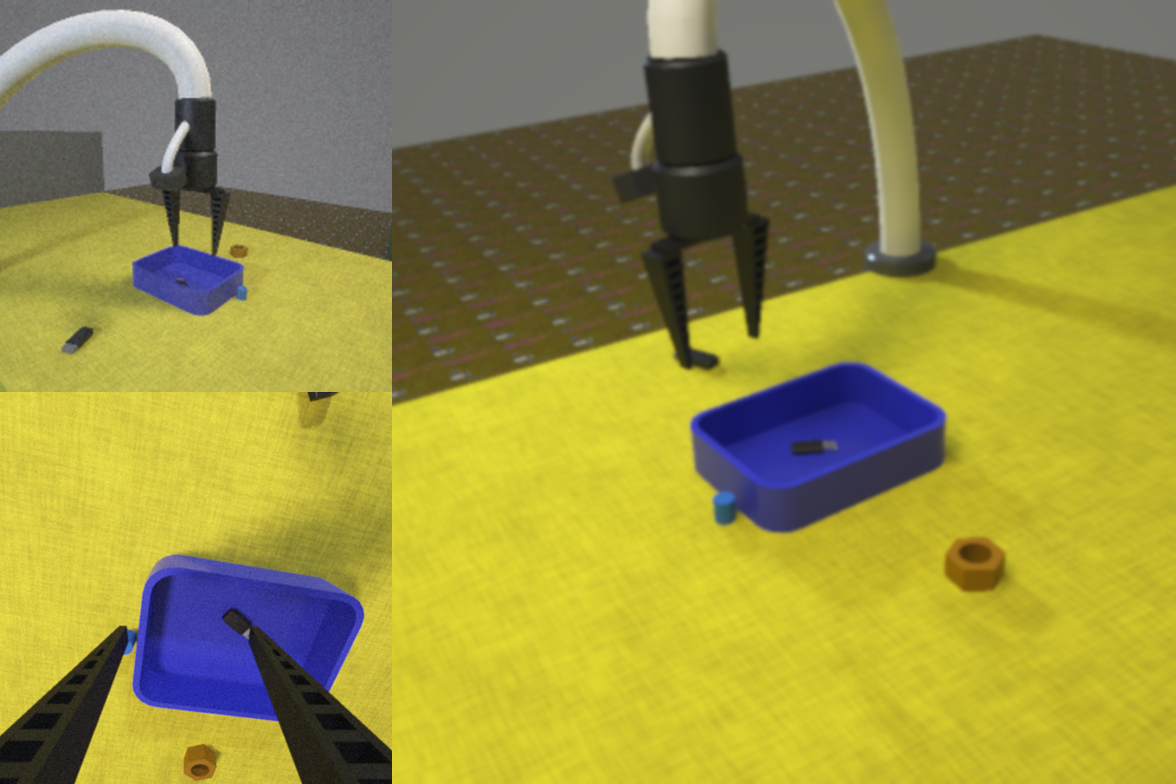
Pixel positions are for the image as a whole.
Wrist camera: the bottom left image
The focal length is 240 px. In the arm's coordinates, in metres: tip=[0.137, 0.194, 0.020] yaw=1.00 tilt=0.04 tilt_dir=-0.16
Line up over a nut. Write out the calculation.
Nut: at (199, 757)
Going straight down, the gripper lands at: (186, 577)
Error right in the image ≈ 0.016 m
Error up in the image ≈ -0.239 m
Image right, in the arm's axes = (cos(yaw), sin(yaw)) = (cos(1.00), sin(1.00)) = (0.540, 0.841)
Image up, in the arm's axes = (-sin(yaw), cos(yaw)) = (-0.841, 0.540)
Move = error right · image right + error up · image up = 0.016 · (0.540, 0.841) + (-0.239) · (-0.841, 0.540) = (0.210, -0.116) m
Target = tip + move = (0.137, 0.194) + (0.210, -0.116) = (0.347, 0.078) m
Distance to move = √(0.210² + (-0.116)²) = 0.240 m
Lined up before moving (within 0.02 m)? 0.240 ≥ 0.02, so no
